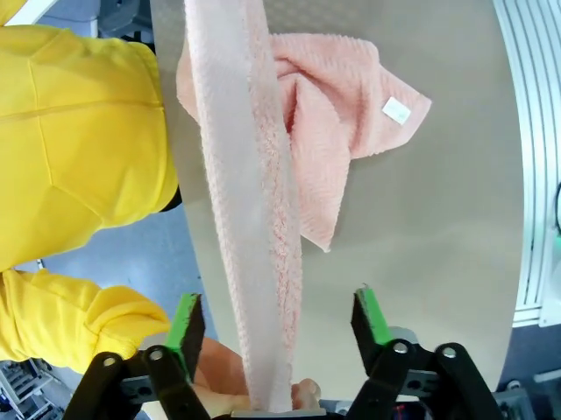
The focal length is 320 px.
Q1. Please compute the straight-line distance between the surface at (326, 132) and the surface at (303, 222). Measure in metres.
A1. I'd say 0.13 m.

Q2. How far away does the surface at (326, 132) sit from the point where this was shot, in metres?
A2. Around 0.42 m.

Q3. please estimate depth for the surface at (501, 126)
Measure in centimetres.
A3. I'd say 38 cm.

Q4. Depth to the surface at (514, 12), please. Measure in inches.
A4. About 16 in from the camera.

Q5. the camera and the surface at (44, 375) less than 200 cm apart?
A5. No

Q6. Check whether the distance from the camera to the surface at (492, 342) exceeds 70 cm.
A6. No

